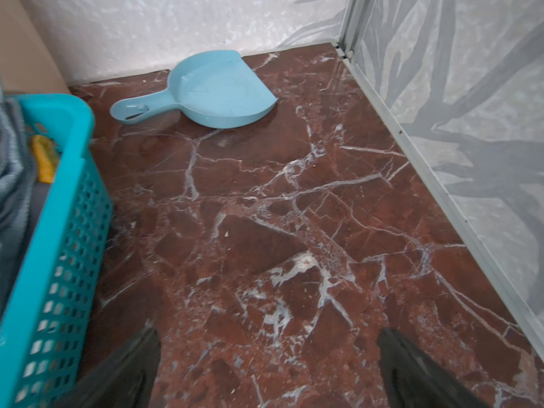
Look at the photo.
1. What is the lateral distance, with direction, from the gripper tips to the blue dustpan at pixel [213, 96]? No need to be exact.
3 in to the left
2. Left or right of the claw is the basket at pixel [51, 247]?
left
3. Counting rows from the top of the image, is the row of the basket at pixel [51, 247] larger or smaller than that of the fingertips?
smaller
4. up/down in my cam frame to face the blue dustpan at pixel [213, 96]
up
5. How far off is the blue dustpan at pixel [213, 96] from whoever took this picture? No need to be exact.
about 13 in
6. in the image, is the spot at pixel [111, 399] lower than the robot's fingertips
yes
